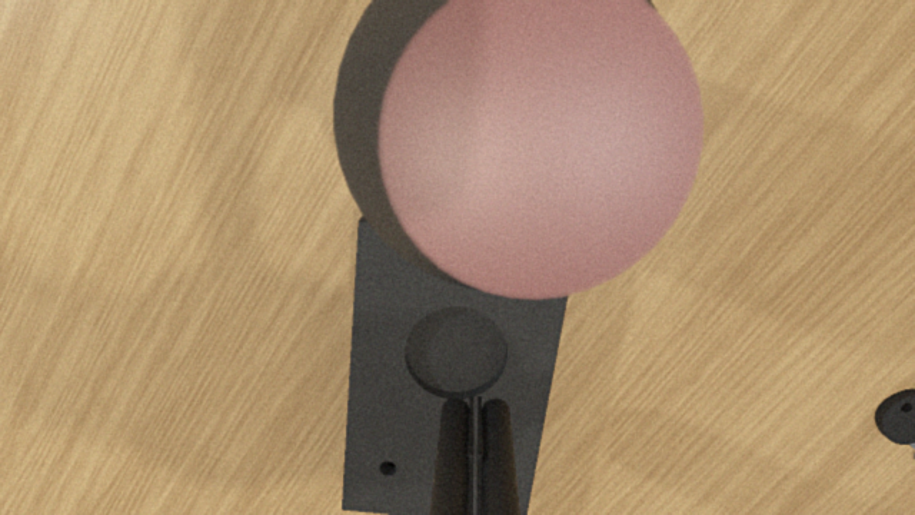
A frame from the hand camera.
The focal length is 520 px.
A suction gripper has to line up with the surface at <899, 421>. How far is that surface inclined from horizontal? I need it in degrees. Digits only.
0
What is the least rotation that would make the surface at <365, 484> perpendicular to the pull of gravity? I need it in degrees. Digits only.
0
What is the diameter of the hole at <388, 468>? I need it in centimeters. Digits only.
0.6
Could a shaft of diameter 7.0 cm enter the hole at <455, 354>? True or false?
False
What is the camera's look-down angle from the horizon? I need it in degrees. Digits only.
73
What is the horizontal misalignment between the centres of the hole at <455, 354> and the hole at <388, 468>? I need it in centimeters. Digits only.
5.0
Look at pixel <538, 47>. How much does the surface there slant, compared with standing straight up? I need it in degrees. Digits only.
90
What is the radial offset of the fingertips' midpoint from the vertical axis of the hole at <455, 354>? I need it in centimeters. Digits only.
1.4
